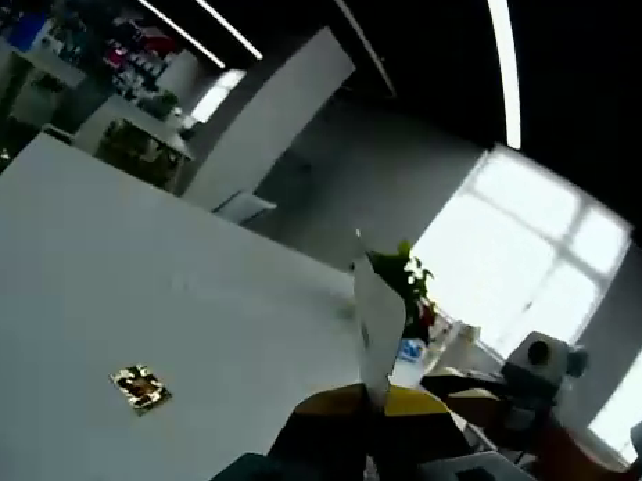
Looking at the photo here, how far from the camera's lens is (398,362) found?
0.96 m

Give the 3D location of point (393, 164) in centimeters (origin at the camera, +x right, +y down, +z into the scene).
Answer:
(72.5, -79.2, 288.6)

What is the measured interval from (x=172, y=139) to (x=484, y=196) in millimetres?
2873

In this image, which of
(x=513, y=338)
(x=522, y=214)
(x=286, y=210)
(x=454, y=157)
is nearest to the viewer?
(x=513, y=338)

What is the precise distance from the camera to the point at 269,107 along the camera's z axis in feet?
8.35

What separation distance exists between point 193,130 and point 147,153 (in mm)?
682

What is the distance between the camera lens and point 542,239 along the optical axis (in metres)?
2.02

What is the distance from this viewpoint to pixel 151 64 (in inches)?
157.73

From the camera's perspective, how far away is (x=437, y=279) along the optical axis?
239.8 centimetres

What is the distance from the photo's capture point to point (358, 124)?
10.651 feet

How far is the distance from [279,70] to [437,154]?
1738mm

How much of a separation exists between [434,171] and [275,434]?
2758mm

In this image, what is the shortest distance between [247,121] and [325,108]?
142.7 cm

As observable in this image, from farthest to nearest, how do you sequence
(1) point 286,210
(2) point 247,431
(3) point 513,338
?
(1) point 286,210 → (3) point 513,338 → (2) point 247,431

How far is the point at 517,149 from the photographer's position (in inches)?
91.01

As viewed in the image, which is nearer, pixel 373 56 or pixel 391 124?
pixel 373 56

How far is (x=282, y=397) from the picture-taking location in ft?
1.44

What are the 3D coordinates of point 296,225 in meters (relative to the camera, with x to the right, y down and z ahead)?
(-0.275, -0.168, 3.233)

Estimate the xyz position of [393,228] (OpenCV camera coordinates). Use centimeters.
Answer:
(67.6, -12.1, 270.5)

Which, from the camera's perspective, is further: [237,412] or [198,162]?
[198,162]

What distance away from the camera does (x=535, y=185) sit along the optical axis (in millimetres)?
2165

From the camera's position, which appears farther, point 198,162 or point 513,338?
point 198,162

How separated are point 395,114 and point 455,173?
1045mm
